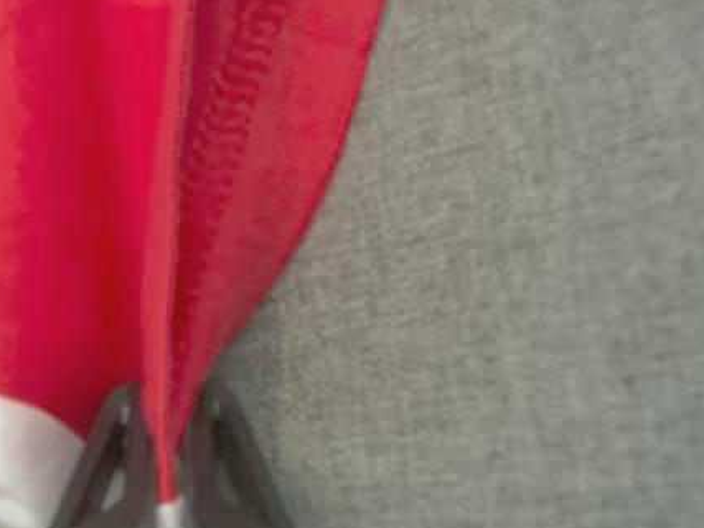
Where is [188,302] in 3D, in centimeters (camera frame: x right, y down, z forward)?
(-1.9, 0.4, 9.4)

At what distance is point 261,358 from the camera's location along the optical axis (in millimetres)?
95

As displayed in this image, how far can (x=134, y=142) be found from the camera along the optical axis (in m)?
0.108

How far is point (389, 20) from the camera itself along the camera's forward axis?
4.02 inches

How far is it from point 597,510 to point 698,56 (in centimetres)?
4.2

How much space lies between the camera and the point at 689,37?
0.087 meters

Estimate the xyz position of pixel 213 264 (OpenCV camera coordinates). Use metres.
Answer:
(-0.016, 0.000, 0.096)

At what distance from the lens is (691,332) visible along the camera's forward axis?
0.257ft

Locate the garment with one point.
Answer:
(164, 476)

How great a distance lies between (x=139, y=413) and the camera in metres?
0.088

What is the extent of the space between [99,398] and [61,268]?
0.017 meters

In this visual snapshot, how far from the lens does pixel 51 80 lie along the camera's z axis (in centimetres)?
10.6

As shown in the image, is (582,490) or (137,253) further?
(137,253)

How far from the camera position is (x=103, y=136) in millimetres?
107

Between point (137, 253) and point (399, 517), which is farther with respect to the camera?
point (137, 253)

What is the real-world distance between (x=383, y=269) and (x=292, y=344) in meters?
0.013

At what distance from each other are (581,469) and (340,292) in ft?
0.098
